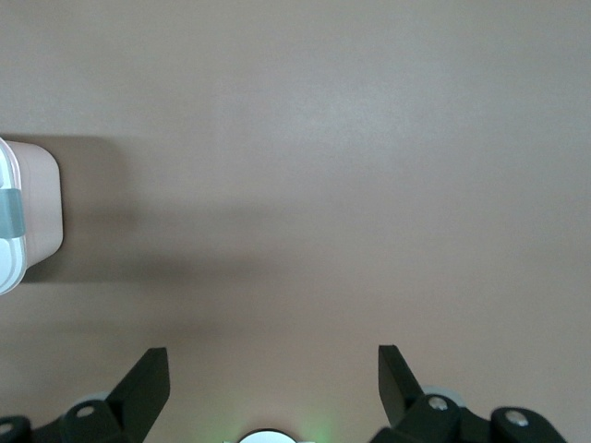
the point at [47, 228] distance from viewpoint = 55.3 centimeters
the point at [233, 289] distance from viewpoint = 65.3 centimeters
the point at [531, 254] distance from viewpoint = 64.9 centimeters
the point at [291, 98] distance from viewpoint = 59.1 centimeters
